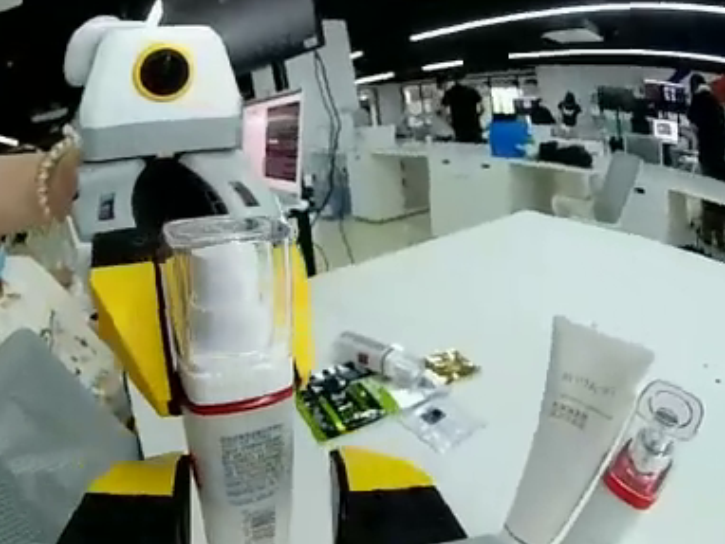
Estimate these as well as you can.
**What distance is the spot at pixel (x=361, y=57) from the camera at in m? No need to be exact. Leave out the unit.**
5.05

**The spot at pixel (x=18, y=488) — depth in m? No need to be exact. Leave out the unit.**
0.18

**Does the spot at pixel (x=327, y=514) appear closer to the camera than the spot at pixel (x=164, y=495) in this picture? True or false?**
False

